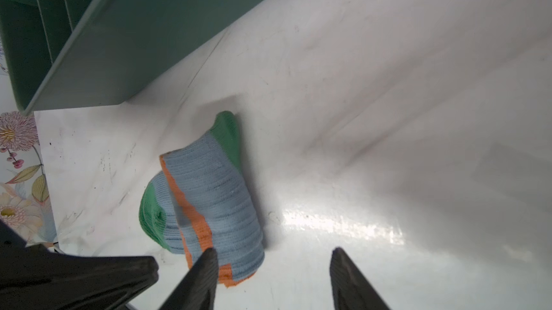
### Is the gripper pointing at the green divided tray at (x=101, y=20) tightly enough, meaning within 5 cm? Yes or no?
No

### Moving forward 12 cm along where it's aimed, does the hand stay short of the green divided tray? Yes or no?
No

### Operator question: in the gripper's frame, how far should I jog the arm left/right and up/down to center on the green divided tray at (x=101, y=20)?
8.3 cm left / 8.8 cm up

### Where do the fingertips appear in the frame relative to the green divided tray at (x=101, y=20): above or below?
Below

